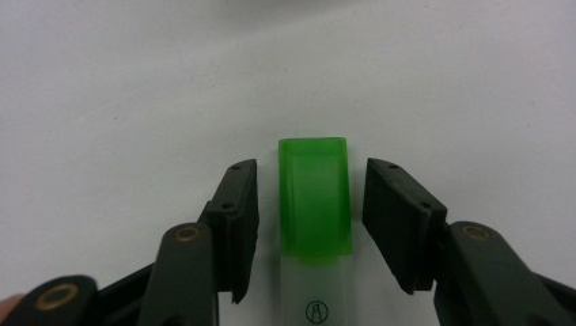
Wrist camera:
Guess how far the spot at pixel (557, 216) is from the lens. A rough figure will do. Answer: approx. 13 cm
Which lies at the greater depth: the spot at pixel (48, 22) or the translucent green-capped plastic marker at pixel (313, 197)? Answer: the spot at pixel (48, 22)
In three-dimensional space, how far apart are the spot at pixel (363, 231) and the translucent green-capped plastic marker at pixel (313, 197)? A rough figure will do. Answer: approx. 4 cm
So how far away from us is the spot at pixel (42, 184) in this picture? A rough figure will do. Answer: approx. 13 cm
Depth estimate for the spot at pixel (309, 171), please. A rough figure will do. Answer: approx. 12 cm
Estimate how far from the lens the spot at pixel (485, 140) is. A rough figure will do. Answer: approx. 13 cm
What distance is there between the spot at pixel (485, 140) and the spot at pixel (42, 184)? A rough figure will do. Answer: approx. 20 cm
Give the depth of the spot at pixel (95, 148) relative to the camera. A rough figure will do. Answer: approx. 13 cm
